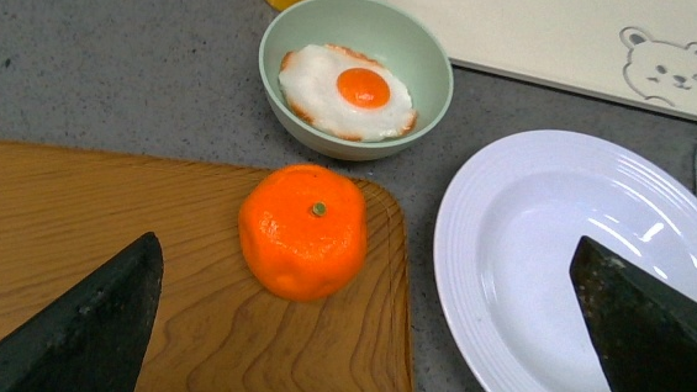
In this image, would the wooden board located at x=251, y=370 be right or left of the plate located at x=536, y=191?
Answer:
left
which way from the jaws is the orange located at x=302, y=229 in the image, right or left?
Answer:
left
Relative to where the orange located at x=302, y=229 is in the frame, is the wooden board located at x=251, y=370 up or down?
Answer:
down
Down or up in the picture: which way must the plate located at x=536, y=191 go to end up at the wooden board located at x=251, y=370?
Answer:
down
